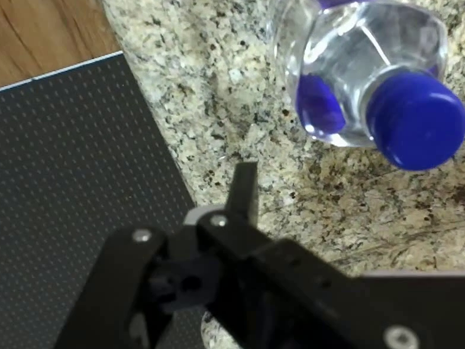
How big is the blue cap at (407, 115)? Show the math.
Physical span ≈ 3.3 cm
Edges: (376, 88), (453, 154)
Apparent span = sqrt((453 - 376)^2 + (154 - 88)^2) = 101 px
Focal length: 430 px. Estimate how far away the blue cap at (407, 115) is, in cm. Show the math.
Distance = focal length * physical span / apparent span = 430 * 3.3 / 101 = 14.0 cm
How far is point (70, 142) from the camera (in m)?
1.189
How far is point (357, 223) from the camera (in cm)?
32.3
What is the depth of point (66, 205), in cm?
127.1
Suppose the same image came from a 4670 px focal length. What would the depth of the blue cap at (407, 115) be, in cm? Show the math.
Distance = focal length * physical span / apparent span = 4670 * 3.3 / 101 = 152.6 cm
